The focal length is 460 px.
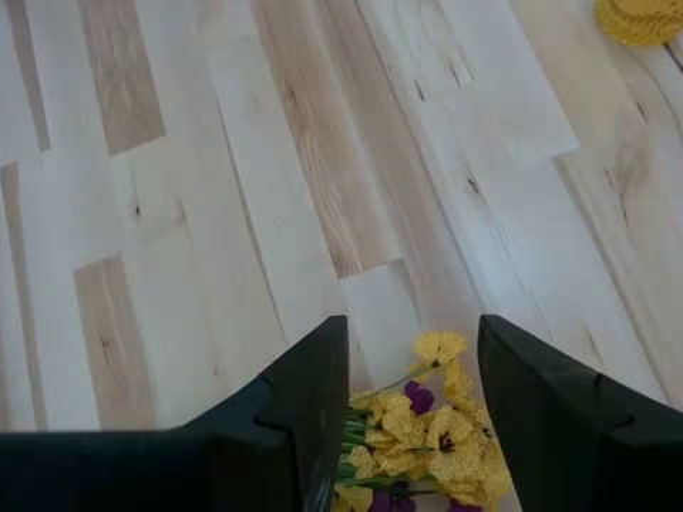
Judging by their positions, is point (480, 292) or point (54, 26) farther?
point (54, 26)

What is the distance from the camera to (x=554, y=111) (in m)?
0.29

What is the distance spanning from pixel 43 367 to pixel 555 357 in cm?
34.8

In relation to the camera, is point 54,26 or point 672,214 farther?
point 54,26

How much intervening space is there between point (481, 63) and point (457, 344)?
0.20m

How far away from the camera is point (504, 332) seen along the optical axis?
91 millimetres

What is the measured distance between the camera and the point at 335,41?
33.9cm

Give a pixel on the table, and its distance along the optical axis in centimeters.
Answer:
[165,214], 33.3 centimeters

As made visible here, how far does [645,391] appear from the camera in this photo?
0.25m

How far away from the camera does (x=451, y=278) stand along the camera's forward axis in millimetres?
284

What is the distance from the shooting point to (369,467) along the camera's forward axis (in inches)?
8.70

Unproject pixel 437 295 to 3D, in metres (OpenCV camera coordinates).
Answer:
(0.060, 0.024, 0.284)

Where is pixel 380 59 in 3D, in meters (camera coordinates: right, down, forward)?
(0.028, -0.140, 0.329)

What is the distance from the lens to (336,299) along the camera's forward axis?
0.970ft

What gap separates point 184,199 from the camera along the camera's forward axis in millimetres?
333

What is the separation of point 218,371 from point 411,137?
0.654ft

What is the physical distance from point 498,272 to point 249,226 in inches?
6.53
